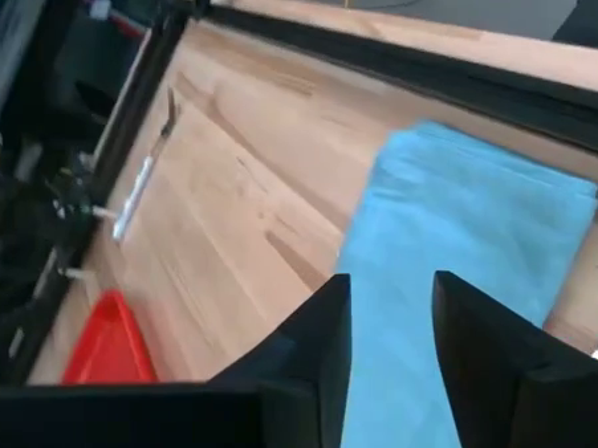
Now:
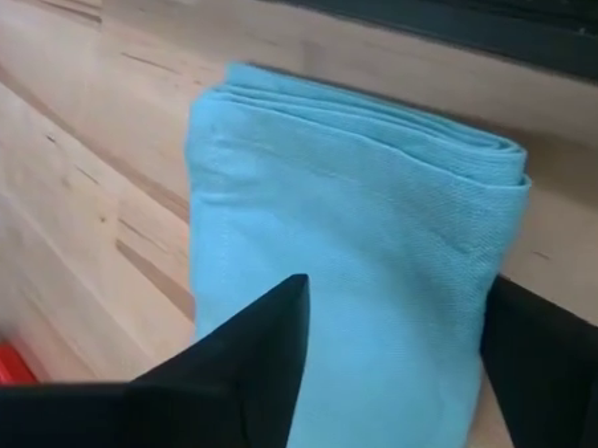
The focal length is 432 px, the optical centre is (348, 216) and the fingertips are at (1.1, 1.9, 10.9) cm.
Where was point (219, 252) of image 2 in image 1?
[374, 229]
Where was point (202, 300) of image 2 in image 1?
[346, 261]
